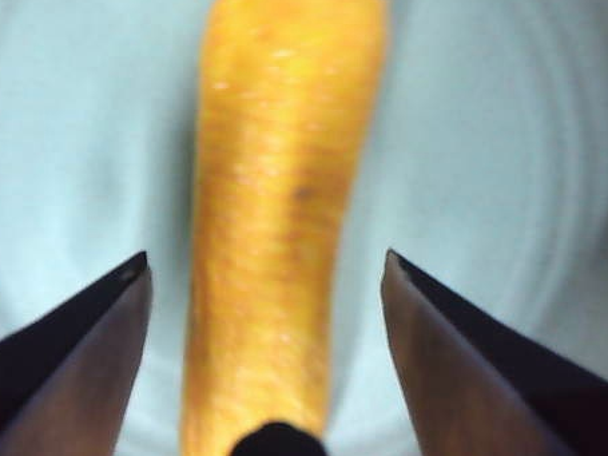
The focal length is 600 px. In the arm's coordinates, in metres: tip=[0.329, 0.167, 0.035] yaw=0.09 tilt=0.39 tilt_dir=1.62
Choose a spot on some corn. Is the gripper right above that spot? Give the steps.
Corn: at (277, 219)
Going straight down, the gripper lands at: (267, 267)
Gap right in the image ≈ 0.002 m
Gap up in the image ≈ 0.012 m
Image right, in the arm's axes = (cos(yaw), sin(yaw)) = (cos(0.09), sin(0.09)) = (0.996, 0.090)
Image up, in the arm's axes = (-sin(yaw), cos(yaw)) = (-0.090, 0.996)
Move = gap right * image right + gap up * image up = 0.002 * (0.996, 0.090) + 0.012 * (-0.090, 0.996) = (0.001, 0.012) m
Goal = tip + move = (0.329, 0.167) + (0.001, 0.012) = (0.330, 0.179) m
Length of the move = sqrt(0.001^2 + 0.012^2) = 0.012 m
Lined up (within 0.02 m)? 0.012 < 0.02, so yes
